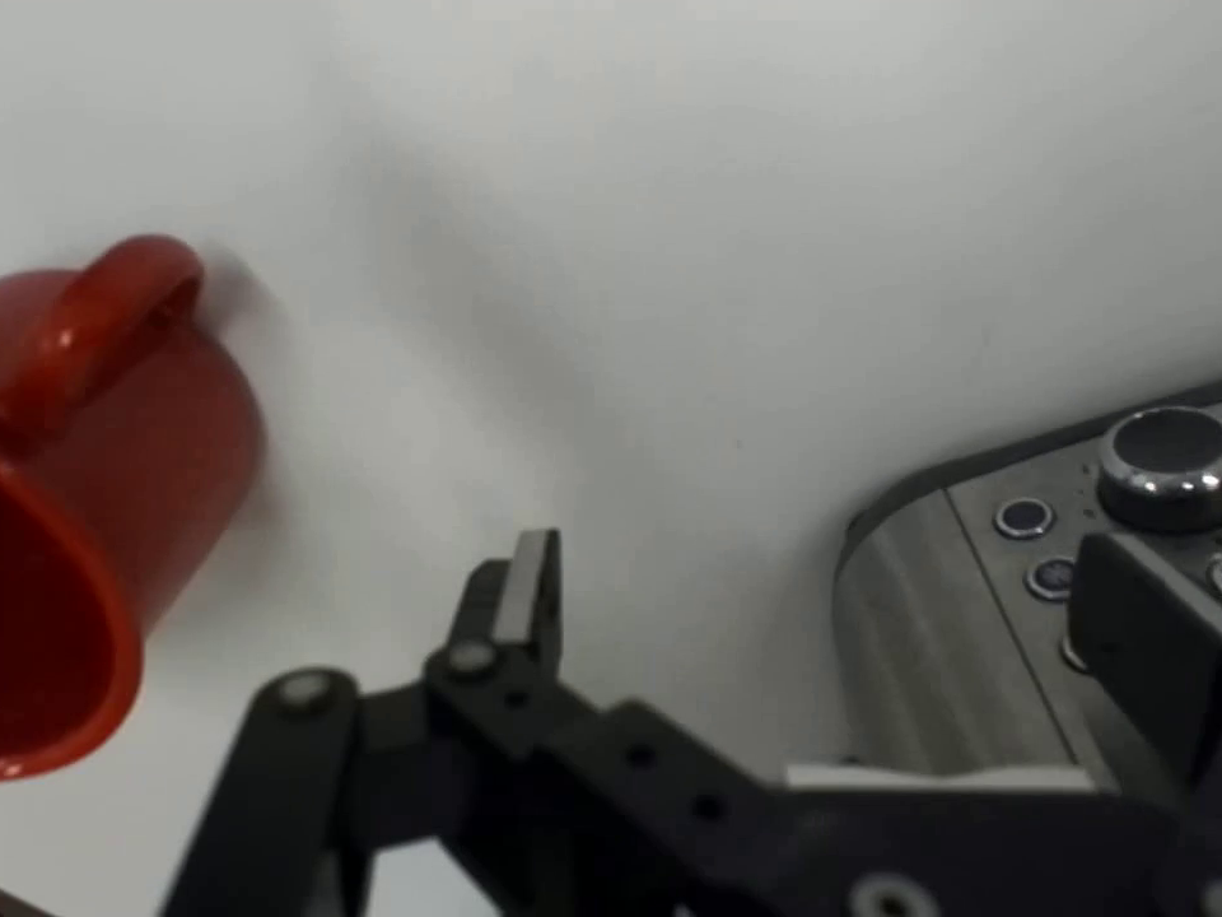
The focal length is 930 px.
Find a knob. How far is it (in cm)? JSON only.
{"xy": [1171, 469], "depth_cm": 17.6}
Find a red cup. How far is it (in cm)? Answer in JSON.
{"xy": [191, 422], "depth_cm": 20.7}
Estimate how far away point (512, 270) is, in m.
0.217
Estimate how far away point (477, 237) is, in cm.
21.3
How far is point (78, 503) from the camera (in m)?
0.167
